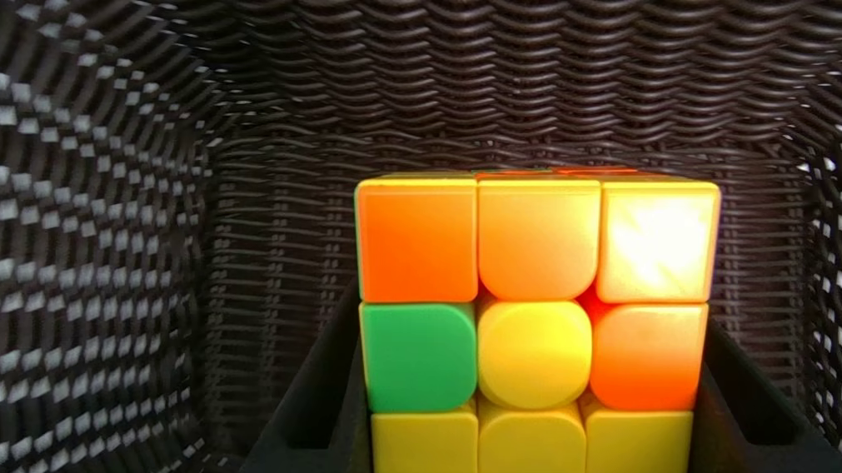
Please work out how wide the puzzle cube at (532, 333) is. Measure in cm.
2.0 centimeters.

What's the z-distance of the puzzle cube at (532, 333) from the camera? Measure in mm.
93 millimeters.

